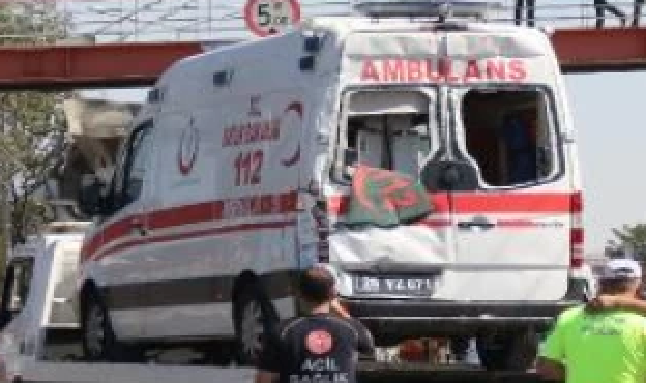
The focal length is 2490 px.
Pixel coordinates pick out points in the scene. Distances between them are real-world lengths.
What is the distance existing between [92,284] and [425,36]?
16.0 feet

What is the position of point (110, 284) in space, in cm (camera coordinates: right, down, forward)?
(-177, 78, 2081)

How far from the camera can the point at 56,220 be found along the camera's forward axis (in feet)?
79.7

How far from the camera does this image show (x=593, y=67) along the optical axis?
134 feet

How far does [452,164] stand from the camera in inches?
694

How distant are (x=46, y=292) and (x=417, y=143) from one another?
5397 mm

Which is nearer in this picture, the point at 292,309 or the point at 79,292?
the point at 292,309

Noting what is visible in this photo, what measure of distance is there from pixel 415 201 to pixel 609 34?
23.6 m

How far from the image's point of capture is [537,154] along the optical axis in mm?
17925

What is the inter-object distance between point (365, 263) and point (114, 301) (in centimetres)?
399

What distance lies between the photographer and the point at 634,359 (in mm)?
12160

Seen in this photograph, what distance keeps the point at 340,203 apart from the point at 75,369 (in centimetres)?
343

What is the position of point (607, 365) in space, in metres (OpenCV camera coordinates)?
(1.39, 0.85, 12.12)

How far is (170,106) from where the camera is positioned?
65.9ft

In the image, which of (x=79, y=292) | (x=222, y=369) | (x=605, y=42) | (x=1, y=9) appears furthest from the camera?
(x=1, y=9)

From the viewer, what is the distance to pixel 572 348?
12237 millimetres

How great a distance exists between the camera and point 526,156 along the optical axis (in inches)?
706

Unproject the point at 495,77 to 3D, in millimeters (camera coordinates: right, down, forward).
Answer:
(1227, -809, 17685)

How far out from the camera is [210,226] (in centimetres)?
1902

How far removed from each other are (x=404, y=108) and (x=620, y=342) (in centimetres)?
564

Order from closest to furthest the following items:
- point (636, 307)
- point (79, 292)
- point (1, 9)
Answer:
point (636, 307) < point (79, 292) < point (1, 9)

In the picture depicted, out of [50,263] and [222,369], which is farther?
[50,263]

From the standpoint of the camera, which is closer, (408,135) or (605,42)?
(408,135)
